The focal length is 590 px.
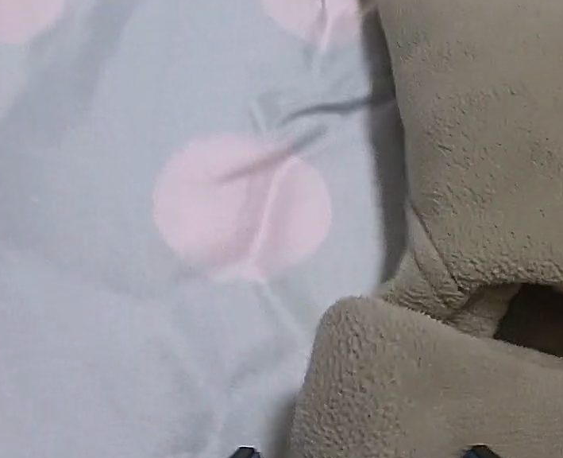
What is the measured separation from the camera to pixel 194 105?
0.864 feet

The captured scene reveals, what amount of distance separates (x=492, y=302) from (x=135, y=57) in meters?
0.199

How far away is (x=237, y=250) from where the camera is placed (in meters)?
0.224

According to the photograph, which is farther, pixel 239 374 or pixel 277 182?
pixel 277 182

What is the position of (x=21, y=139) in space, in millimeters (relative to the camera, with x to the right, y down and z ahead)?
(-111, -41, 234)

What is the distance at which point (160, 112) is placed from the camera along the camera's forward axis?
0.843ft

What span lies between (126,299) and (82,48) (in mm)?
139

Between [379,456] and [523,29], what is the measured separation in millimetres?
182

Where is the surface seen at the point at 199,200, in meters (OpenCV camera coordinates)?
(-0.032, -0.012, 0.234)

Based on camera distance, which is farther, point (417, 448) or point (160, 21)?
point (160, 21)

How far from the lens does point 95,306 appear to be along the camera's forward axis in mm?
200

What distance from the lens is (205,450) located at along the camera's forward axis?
0.178 meters

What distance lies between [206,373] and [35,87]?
0.155 m

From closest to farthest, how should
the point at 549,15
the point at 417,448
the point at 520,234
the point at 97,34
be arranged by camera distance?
the point at 417,448, the point at 520,234, the point at 549,15, the point at 97,34

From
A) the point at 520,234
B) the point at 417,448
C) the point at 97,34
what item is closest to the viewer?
the point at 417,448

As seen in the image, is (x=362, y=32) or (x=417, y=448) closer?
(x=417, y=448)

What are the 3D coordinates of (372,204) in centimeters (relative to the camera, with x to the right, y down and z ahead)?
(3.8, -1.1, 25.0)

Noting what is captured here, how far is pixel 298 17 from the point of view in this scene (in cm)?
31.8

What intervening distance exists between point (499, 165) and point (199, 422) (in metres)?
0.130

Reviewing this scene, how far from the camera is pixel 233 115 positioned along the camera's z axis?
26.4cm

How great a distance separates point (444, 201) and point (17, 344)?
0.150 metres

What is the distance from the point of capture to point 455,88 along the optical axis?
0.210 m

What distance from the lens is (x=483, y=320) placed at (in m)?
0.176
